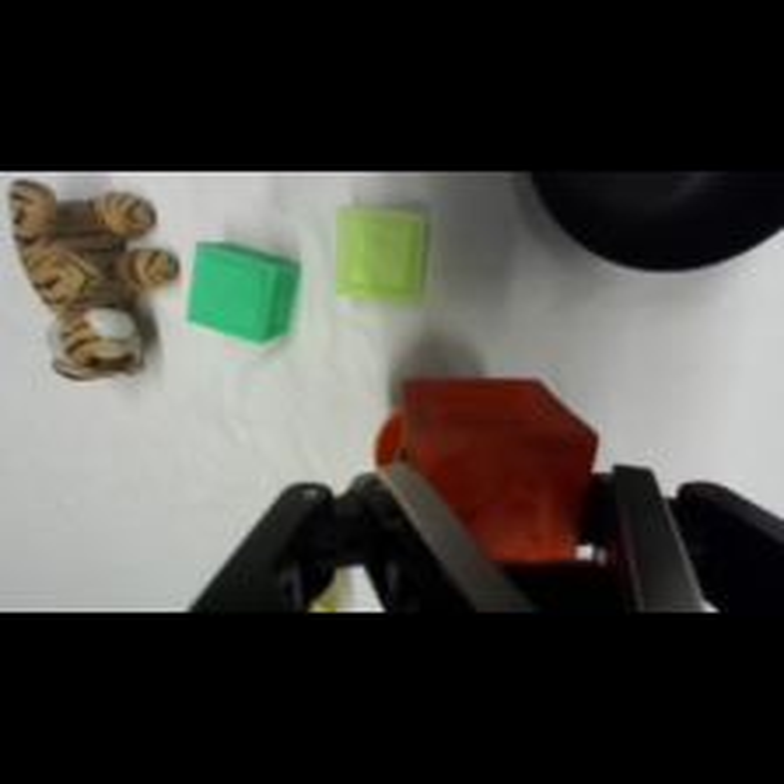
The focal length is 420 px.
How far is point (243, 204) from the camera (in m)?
0.31
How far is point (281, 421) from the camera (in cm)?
36.0
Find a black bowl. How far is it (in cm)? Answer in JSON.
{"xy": [666, 215], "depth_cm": 28.4}
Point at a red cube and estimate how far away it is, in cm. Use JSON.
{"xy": [498, 460], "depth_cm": 11.9}
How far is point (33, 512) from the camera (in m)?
0.41
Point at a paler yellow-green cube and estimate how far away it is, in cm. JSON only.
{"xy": [383, 253], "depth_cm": 27.0}
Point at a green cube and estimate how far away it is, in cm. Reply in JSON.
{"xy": [243, 292], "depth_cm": 28.2}
